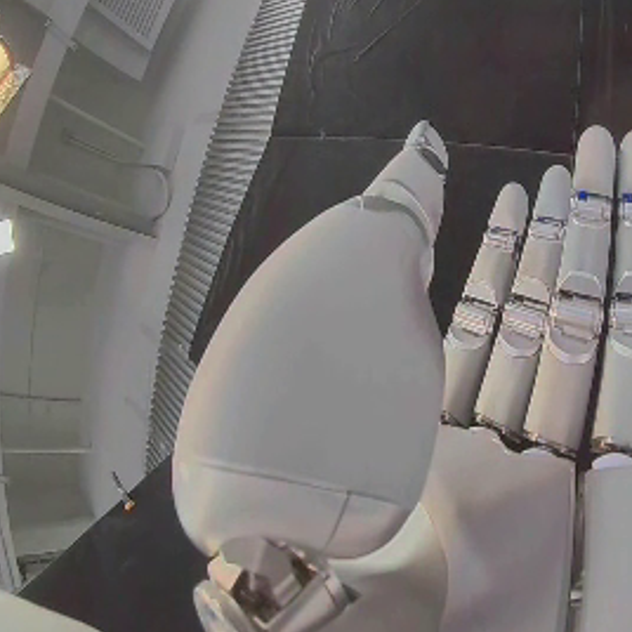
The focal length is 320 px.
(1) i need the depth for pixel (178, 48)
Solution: It's 56.2 inches away.
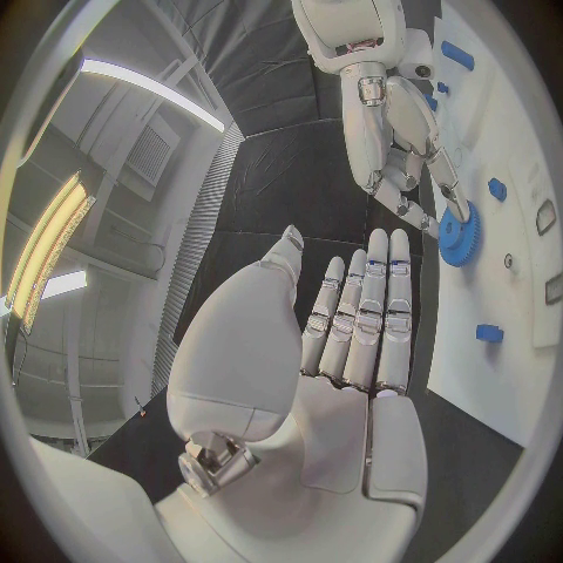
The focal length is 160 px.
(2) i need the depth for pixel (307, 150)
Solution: It's 32.4 inches away.
